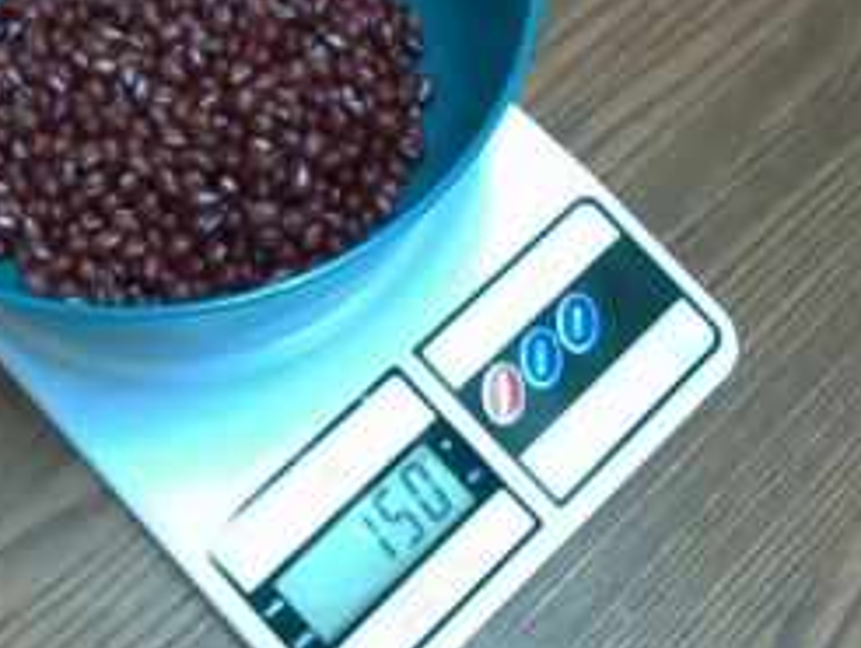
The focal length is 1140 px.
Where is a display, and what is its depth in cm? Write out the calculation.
Location: (404, 516)
Edges: (299, 615), (451, 470)
Size in the image = sqrt((451 - 299)**2 + (615 - 470)**2) = 210 px
True size ~ 5.3 cm
Depth = focal length * true size / size in the image = 1140 * 5.3 / 210 = 28.8 cm
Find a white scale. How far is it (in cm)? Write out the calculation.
Location: (362, 464)
Edges: (147, 525), (567, 154)
Size in the image = sqrt((567 - 147)**2 + (525 - 154)**2) = 560 px
True size ~ 15.1 cm
Depth = focal length * true size / size in the image = 1140 * 15.1 / 560 = 30.7 cm
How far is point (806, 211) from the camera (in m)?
0.34
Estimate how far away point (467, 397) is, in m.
0.30
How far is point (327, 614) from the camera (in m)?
0.28
